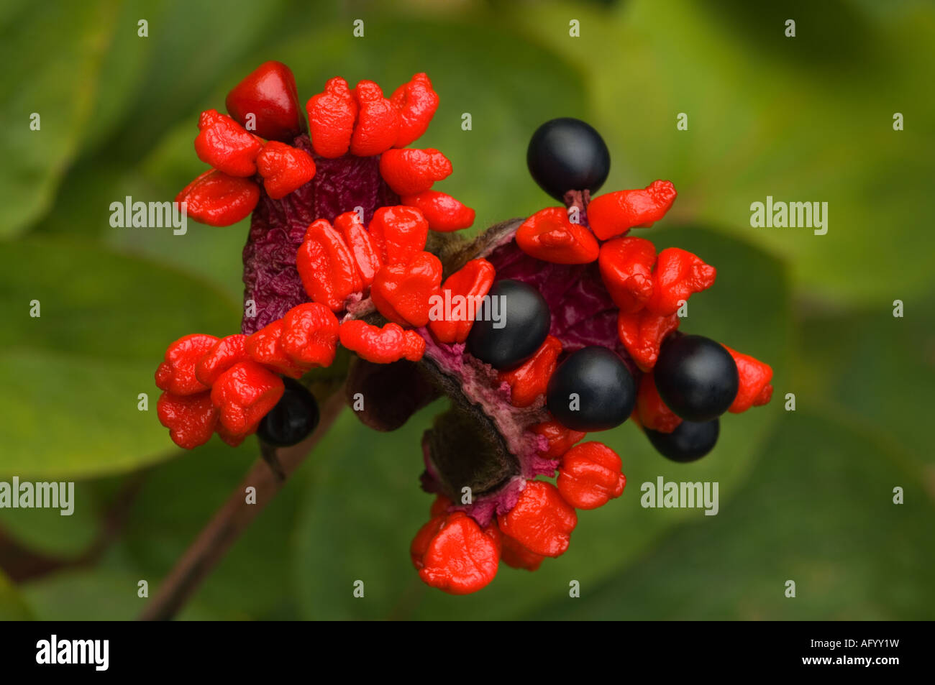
Hey, how wide's the brown stem at pixel <234, 520>? Answer in a sentence.
Answer: I'd say 3 millimetres.
How far is the black seed at pixel <591, 391> located from the glossy black seed at pixel <513, 323>? Answer in a sentence.
Answer: I'd say 8 millimetres.
Give me the depth of the glossy black seed at pixel <513, 323>. Tell me briefly.
Answer: About 115 millimetres.
Which is nearest the camera out of the black seed at pixel <591, 391> and the brown stem at pixel <234, 520>? Tell me briefly.
Answer: Closer: the black seed
